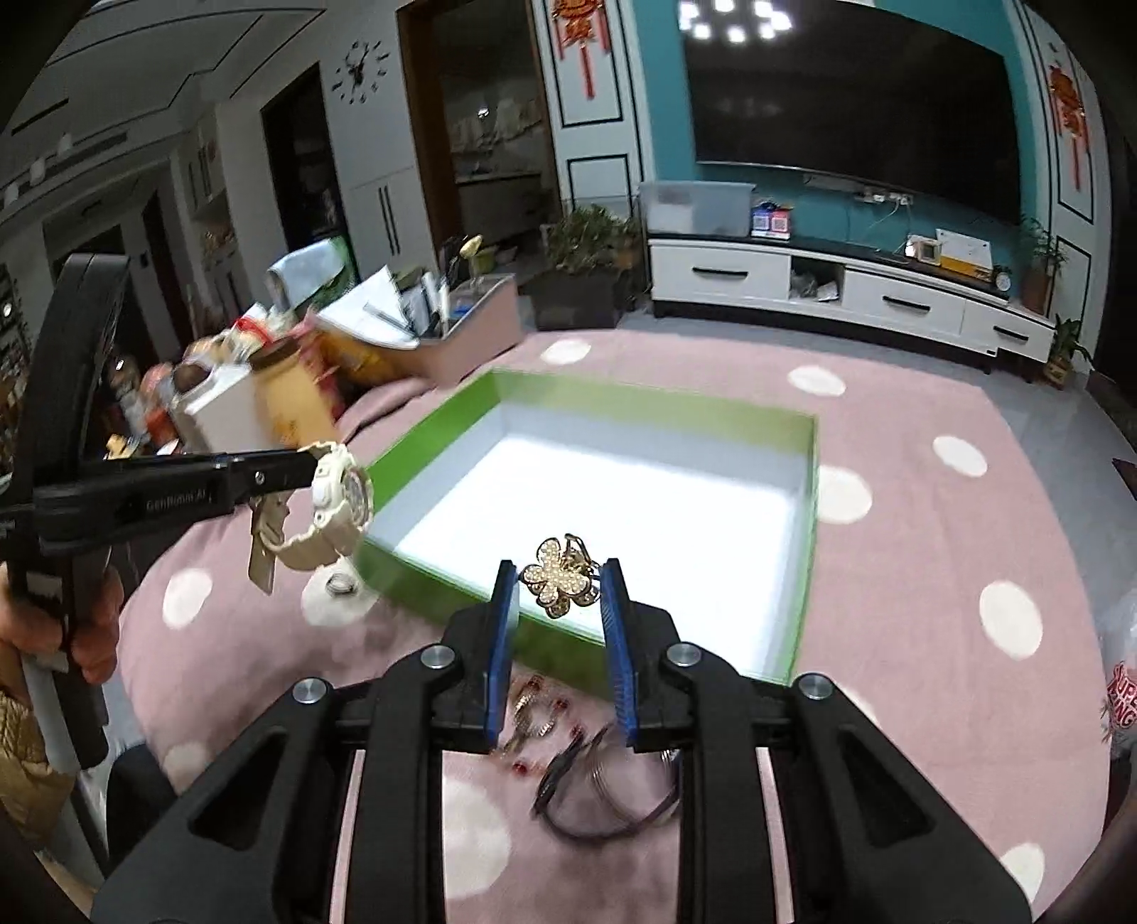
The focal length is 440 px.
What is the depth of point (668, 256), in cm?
165.2
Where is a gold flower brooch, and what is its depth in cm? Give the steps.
Location: (561, 580)
Endpoints: (534, 595), (591, 557)
Apparent size = √((591 - 534)² + (595 - 557)²) = 69 px
Actual size ≈ 2.1 cm
Distance = focal length × actual size / apparent size = 440 × 2.1 / 69 = 13.4 cm
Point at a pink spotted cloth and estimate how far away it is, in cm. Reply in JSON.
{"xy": [924, 541], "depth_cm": 24.4}
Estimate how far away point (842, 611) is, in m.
0.220
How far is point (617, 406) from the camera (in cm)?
34.2
